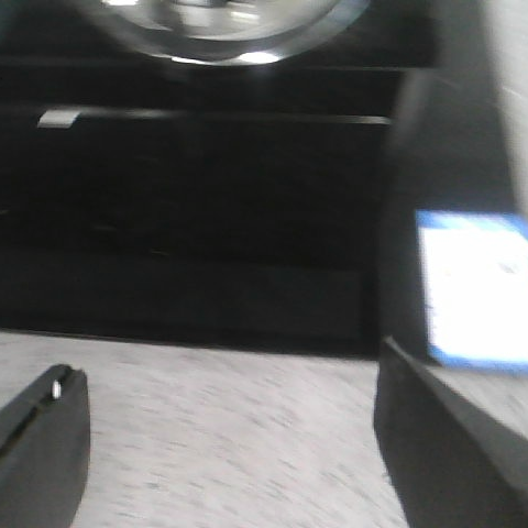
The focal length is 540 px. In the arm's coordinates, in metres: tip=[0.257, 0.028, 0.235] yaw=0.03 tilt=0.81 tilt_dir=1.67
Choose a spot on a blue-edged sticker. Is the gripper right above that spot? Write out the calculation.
Blue-edged sticker: at (483, 287)
Going straight down, the gripper lands at: (253, 454)
Gap right in the picture ≈ 0.102 m
Gap up in the picture ≈ 0.065 m
Picture right, in the arm's axes = (cos(yaw), sin(yaw)) = (cos(0.03), sin(0.03)) = (1.000, 0.030)
Picture up, in the arm's axes = (-sin(yaw), cos(yaw)) = (-0.030, 1.000)
Move = gap right × picture right + gap up × picture up = 0.102 × (1.000, 0.030) + 0.065 × (-0.030, 1.000) = (0.100, 0.068) m
New position = tip + move = (0.257, 0.028) + (0.100, 0.068) = (0.357, 0.096) m
Distance to move = √(0.100² + 0.068²) = 0.121 m
Lined up (within 0.02 m)? 0.121 ≥ 0.02, so no
